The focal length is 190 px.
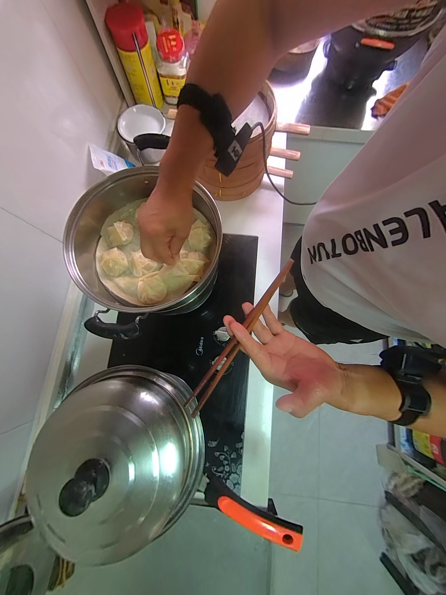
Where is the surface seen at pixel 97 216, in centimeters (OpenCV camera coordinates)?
(-29.3, -19.0, 45.0)

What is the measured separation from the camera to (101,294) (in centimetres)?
40.9

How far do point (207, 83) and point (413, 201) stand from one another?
27.3 centimetres

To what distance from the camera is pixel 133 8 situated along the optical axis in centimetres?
52.9

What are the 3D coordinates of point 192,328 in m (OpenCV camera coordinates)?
(-0.119, 0.122, 0.757)

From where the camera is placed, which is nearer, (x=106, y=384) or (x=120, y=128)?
(x=106, y=384)

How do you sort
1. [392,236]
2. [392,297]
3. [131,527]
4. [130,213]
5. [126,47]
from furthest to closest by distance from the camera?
1. [126,47]
2. [130,213]
3. [131,527]
4. [392,297]
5. [392,236]

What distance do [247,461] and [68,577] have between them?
0.485m

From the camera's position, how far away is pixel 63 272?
0.522 metres

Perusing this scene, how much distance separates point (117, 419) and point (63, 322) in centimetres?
36.9

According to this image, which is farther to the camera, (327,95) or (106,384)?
(327,95)

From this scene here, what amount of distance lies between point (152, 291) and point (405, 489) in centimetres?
161.5

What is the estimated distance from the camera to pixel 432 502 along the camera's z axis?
94.1 centimetres

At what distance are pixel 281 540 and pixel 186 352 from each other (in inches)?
19.46

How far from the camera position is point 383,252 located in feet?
0.777

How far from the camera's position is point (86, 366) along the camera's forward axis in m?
0.588

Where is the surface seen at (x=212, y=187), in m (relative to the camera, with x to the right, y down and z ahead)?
(-0.033, -0.347, 0.610)

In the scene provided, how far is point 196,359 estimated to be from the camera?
27.33 inches

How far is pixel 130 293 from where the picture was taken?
0.417 m

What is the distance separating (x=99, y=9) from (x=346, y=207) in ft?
2.655

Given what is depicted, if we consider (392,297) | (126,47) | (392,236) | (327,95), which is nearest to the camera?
(392,236)

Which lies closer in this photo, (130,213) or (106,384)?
(106,384)

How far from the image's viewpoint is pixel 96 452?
30.6 centimetres
